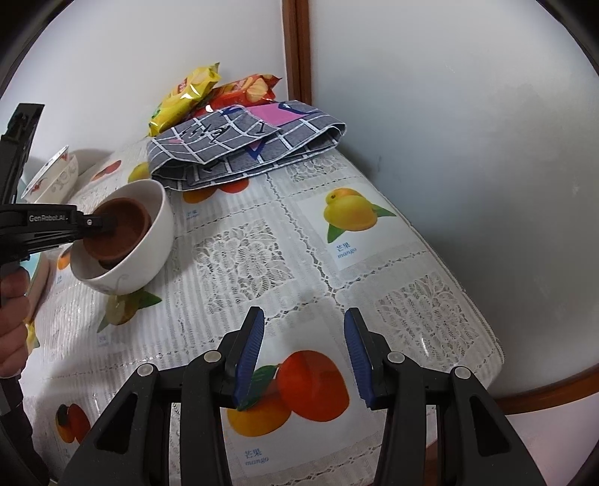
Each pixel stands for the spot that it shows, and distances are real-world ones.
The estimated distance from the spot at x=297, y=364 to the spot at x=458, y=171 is 30.3 centimeters.
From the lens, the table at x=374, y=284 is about 17.2 centimeters away.
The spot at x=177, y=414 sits 11.9 centimeters from the camera.
